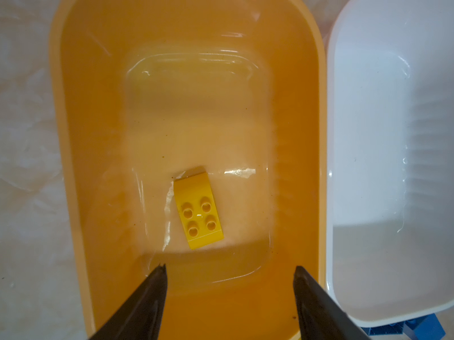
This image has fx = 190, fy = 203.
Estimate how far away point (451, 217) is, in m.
0.190
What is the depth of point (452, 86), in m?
0.181
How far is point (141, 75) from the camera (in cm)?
16.6
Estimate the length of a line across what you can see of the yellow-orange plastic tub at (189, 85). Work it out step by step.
Physical span ≈ 16.1 cm
Edge pixels: (63, 170), (319, 170)
Apparent span = 319 - 63 = 256 px
